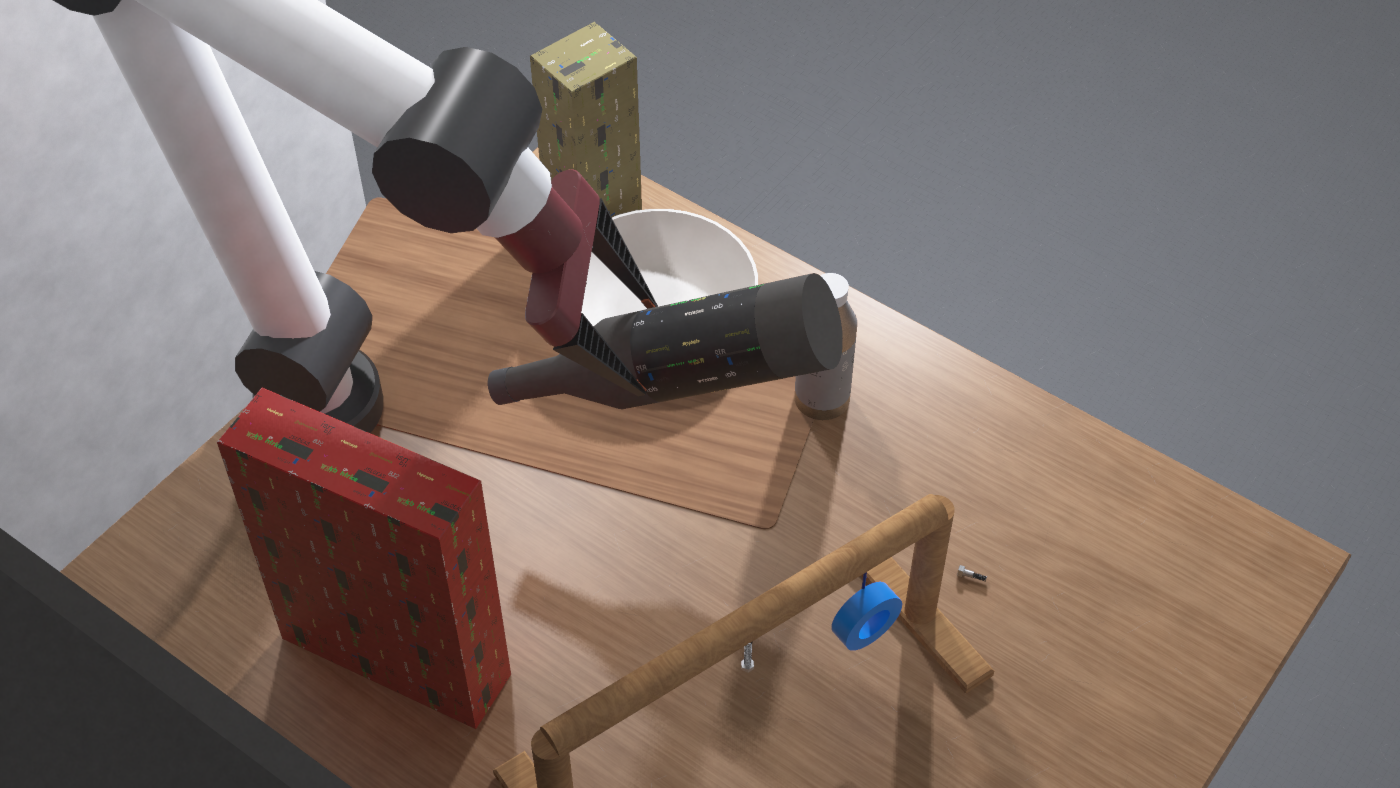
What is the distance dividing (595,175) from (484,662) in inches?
20.80

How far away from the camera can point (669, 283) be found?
1.850 meters

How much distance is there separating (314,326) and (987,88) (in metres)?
1.854

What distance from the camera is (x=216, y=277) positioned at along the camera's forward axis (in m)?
2.207

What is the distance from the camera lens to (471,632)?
146.2cm

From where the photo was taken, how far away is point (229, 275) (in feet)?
5.199

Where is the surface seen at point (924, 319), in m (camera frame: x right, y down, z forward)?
(0.345, -0.114, 2.911)

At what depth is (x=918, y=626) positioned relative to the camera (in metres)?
1.601

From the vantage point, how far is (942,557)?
152.8 cm

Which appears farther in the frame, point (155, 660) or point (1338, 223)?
point (1338, 223)

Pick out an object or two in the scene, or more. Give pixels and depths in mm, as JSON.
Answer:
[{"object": "box", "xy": [371, 554], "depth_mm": 1405}]

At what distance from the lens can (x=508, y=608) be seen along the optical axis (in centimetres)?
162.6

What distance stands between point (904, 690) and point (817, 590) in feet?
0.622

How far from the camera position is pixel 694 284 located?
1.848 metres

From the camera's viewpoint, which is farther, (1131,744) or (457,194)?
(1131,744)

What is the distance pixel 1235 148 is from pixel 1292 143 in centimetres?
9.7

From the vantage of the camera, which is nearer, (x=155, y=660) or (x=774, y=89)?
(x=155, y=660)

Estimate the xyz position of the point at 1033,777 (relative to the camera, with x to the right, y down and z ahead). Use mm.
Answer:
(269, 309, 1527)
